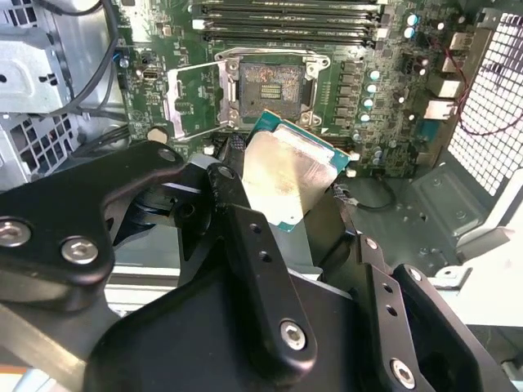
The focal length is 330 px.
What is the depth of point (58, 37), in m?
0.294
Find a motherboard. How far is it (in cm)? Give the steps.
Position in the image: (358, 73)
Edge pixels: (120, 88), (461, 88)
Apparent size = 461 - 120 = 341 px
Real size ≈ 30.2 cm
Depth = focal length * real size / apparent size = 330 * 30.2 / 341 = 29.2 cm
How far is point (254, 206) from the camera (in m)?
0.151
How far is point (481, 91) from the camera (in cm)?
25.0
